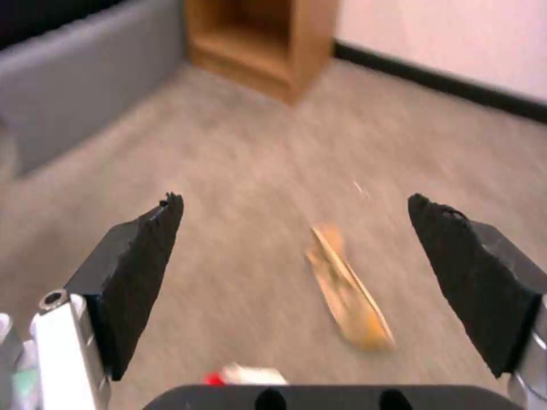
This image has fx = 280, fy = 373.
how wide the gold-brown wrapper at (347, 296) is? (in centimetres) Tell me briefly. roughly 6.7 centimetres
